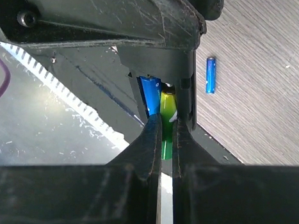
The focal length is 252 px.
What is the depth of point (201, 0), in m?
0.10
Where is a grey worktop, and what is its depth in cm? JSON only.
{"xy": [286, 34], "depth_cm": 25.0}
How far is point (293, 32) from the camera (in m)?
0.25
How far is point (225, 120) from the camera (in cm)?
31.2
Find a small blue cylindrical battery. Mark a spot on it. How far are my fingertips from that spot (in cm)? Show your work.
Where the fingertips would meet: pixel (168, 121), depth ~ 14.9 cm
Small blue cylindrical battery: pixel (210, 75), depth ~ 28.5 cm
Ahead = object depth - fingertip depth = 28.5 - 14.9 = 13.6 cm
Right of the fingertips ~ 4.5 cm
Down from the fingertips ~ -3.6 cm
Distance = sqrt(ahead**2 + right**2 + down**2) = sqrt(13.6**2 + 4.5**2 + (-3.6)**2) = 14.8 cm
